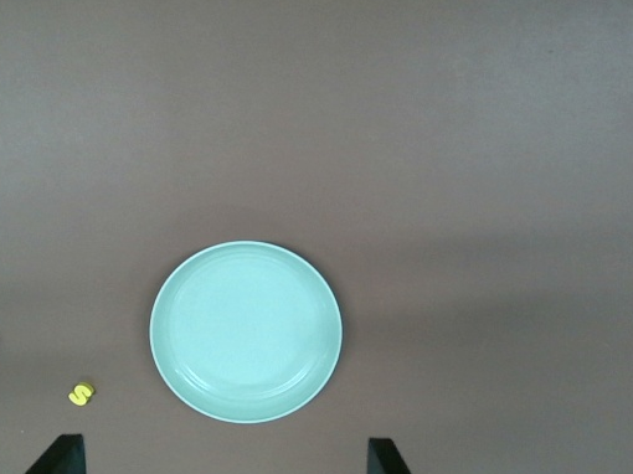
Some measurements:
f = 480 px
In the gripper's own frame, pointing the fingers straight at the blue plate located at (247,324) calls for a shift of 0.1 inches left and 1.4 inches down.
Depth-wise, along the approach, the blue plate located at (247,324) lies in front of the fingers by 13.7 inches.
